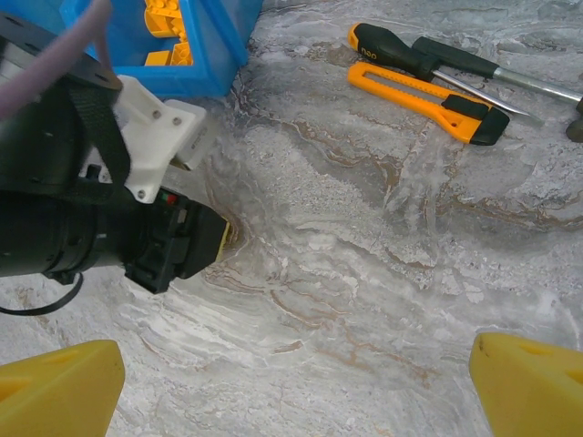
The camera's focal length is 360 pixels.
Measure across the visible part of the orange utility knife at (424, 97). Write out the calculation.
Physical span ≈ 15.1 cm
Edges: (356, 63), (500, 135)
Span in pixels = √((500 - 356)² + (135 - 63)²) = 161 px
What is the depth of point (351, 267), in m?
0.297
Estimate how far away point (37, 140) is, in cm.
14.8
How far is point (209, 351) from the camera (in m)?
0.309
